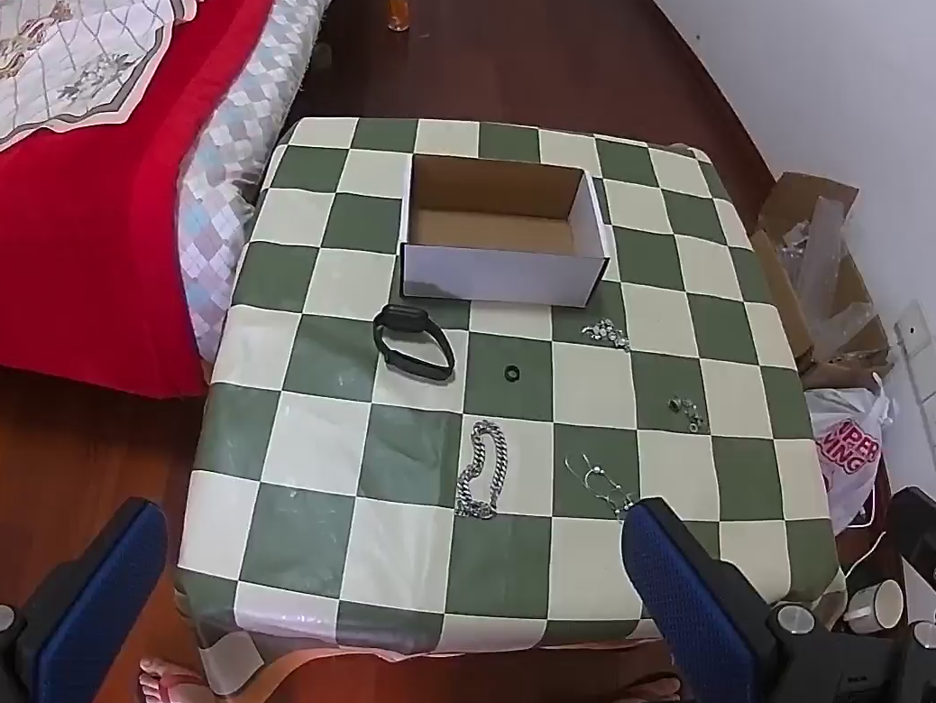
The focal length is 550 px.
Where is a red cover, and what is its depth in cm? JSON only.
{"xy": [39, 254], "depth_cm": 55.7}
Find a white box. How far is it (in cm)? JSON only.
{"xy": [490, 229], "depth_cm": 55.4}
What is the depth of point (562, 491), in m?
0.41
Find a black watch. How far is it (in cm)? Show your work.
Location: (405, 319)
Edge pixels: (373, 327), (453, 354)
Size in the image = sqrt((453 - 373)**2 + (354 - 327)**2) = 84 px
Physical size ~ 7.4 cm
Distance = focal length * physical size / size in the image = 550 * 7.4 / 84 = 48.5 cm
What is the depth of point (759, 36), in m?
1.15
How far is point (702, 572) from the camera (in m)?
0.08
